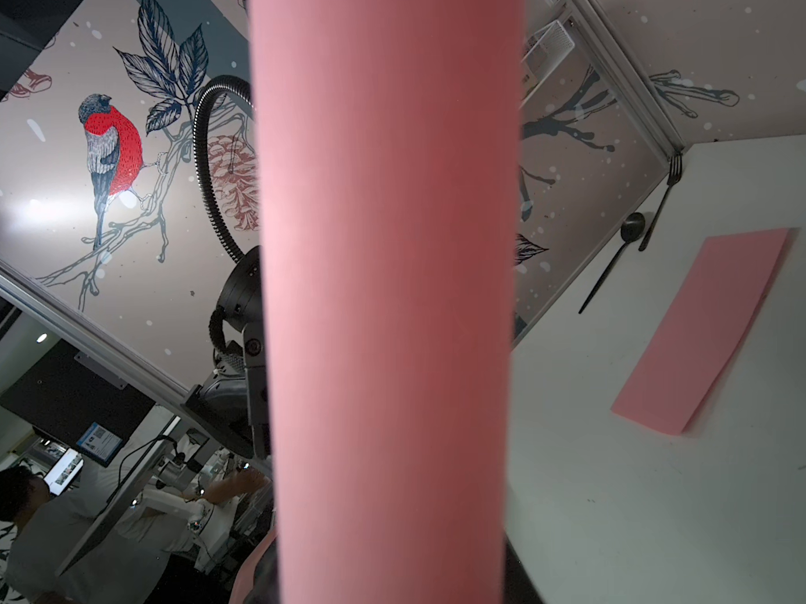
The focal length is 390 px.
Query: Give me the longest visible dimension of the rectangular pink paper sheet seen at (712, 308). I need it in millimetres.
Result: Estimated 300 mm.
